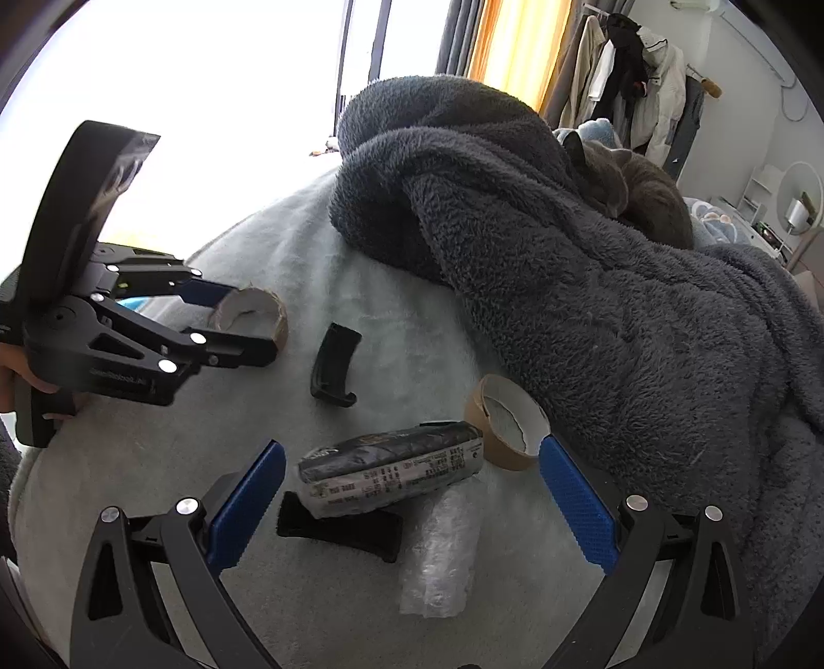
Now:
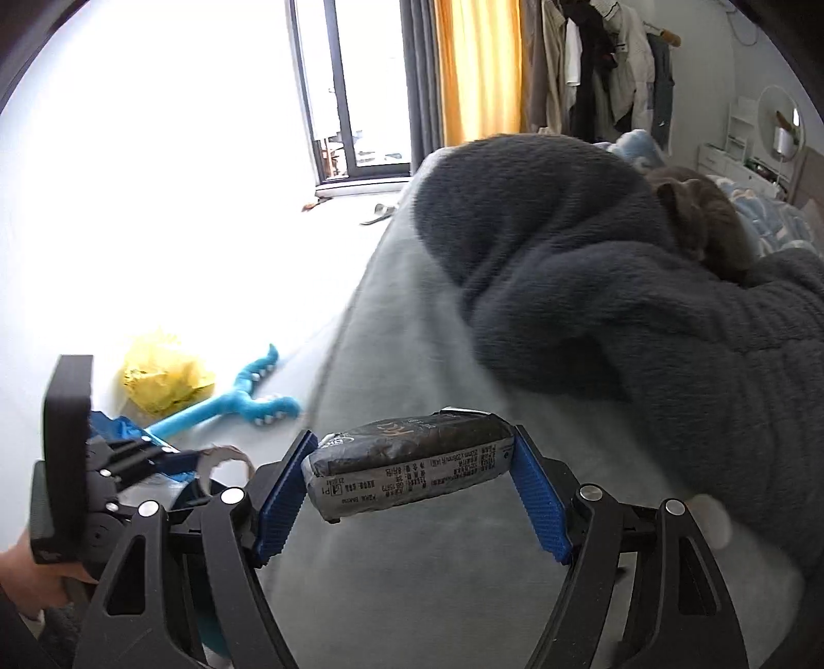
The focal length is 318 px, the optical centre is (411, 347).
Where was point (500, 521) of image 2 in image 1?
[274, 314]
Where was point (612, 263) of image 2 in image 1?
[421, 130]
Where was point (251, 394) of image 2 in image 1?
hidden
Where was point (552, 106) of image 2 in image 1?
[567, 114]
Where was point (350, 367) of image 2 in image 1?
[248, 221]
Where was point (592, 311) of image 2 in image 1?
[392, 160]
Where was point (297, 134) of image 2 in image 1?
[326, 85]
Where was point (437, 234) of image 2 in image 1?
[344, 139]
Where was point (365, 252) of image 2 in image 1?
hidden
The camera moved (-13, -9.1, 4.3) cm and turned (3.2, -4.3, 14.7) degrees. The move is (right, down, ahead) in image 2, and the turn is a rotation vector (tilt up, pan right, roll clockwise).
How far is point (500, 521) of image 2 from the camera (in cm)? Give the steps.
Match in image 1: (274, 314)
Lens distortion: too large to triangulate
Depth ≈ 16.0 cm
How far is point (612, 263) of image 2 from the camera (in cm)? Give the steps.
Match in image 1: (421, 130)
Lens distortion: too large to triangulate
Depth ≈ 14.8 cm
